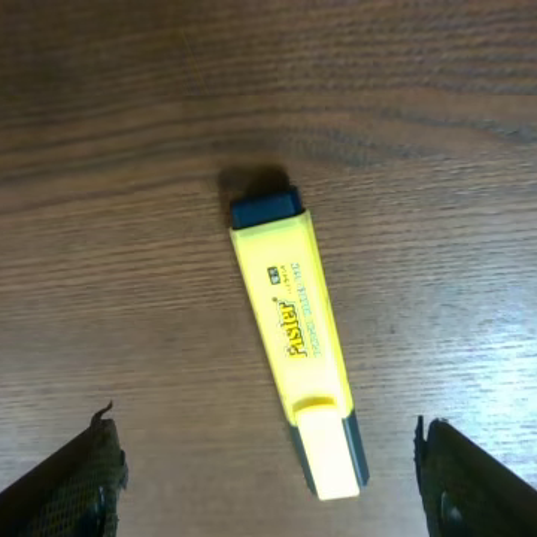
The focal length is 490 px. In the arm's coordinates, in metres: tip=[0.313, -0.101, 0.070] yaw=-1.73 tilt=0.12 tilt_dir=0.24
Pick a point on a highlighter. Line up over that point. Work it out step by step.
Highlighter: at (296, 319)
Where the gripper would land: (283, 311)
Gap right in the image ≈ 0.005 m
Gap up in the image ≈ -0.003 m
Image right, in the arm's axes = (cos(yaw), sin(yaw)) = (cos(-1.73), sin(-1.73)) = (-0.159, -0.987)
Image up, in the arm's axes = (-sin(yaw), cos(yaw)) = (0.987, -0.159)
Move = gap right · image right + gap up · image up = 0.005 · (-0.159, -0.987) + (-0.003) · (0.987, -0.159) = (-0.004, -0.004) m
New position = tip + move = (0.313, -0.101) + (-0.004, -0.004) = (0.309, -0.105) m
Distance to move = √((-0.004)² + (-0.004)²) = 0.006 m
Already lined up (within 0.02 m)? 0.006 < 0.02, so yes
